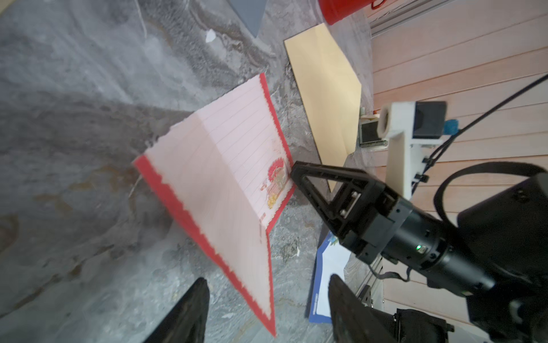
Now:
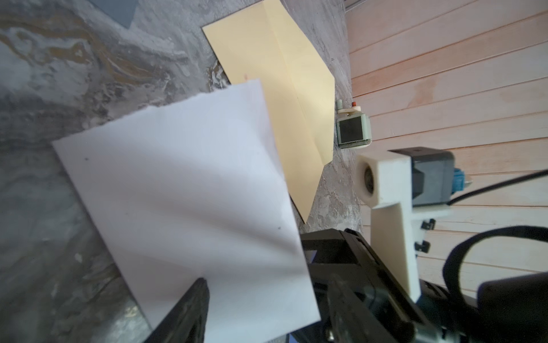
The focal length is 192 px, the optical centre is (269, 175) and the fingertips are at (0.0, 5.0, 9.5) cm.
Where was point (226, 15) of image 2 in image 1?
[295, 34]
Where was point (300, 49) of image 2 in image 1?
[336, 61]
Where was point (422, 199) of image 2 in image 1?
[421, 132]
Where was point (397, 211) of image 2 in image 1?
[402, 138]
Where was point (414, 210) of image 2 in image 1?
[413, 138]
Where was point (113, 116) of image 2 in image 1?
[247, 80]
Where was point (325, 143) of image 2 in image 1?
[349, 137]
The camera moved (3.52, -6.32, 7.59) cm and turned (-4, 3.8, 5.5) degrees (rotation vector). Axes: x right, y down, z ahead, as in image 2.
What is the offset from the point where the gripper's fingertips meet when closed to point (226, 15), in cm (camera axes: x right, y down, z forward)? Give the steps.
In image 1: (295, 34)
Lens distortion: small
With the camera's turn undone = (295, 34) rotated by (4, -3.8, -5.5) degrees = (268, 12)
Disparity in x = 268 - 226 = 42 px
Pixels from centre = 268 - 269 = -1 px
Depth = (focal length · move right - pixels from centre · move ahead) / disparity = (192 · 3.52 - (-1) · 7.59) / 42 = (675.84 - (-7.59)) / 42 = 683.43 / 42 = 16.3 cm
Right of the camera ≈ -3.6 cm
Down from the camera ≈ -12.7 cm
Offset = (right, down, depth) - fingertips = (-3.6, -12.7, 16.3) - (0.0, 5.0, 9.5) = (-3.6, -17.7, 6.8) cm
Between the fingers? no
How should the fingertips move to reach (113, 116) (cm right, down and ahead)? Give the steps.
In image 1: (247, 80)
Lens distortion: small
With the camera's turn undone = (247, 80) rotated by (4, -3.8, -5.5) degrees = (223, 65)
Disparity in x = 223 - 113 = 110 px
Pixels from centre = 223 - 269 = -46 px
Depth = (focal length · move right - pixels from centre · move ahead) / disparity = (192 · 3.52 - (-46) · 7.59) / 110 = (675.84 - (-349.14)) / 110 = 1024.98 / 110 = 9.3 cm
Right of the camera ≈ -7.5 cm
Down from the camera ≈ -2.7 cm
Offset = (right, down, depth) - fingertips = (-7.5, -2.7, 9.3) - (0.0, 5.0, 9.5) = (-7.5, -7.7, -0.2) cm
Between the fingers? no
